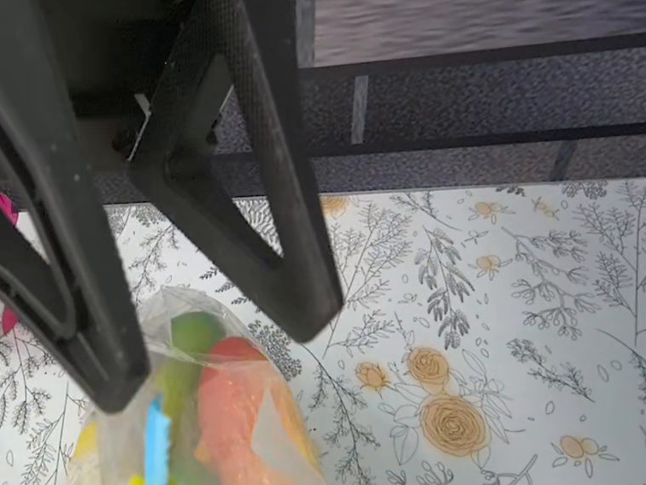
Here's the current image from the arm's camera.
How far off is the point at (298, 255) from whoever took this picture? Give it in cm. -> 12.9 centimeters
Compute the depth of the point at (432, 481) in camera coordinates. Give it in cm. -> 39.7 centimeters
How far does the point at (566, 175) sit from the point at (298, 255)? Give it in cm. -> 57.1 centimeters
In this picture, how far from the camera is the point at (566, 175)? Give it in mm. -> 650 millimeters
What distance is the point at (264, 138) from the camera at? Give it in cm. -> 12.7 centimeters
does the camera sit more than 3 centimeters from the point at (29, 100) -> Yes
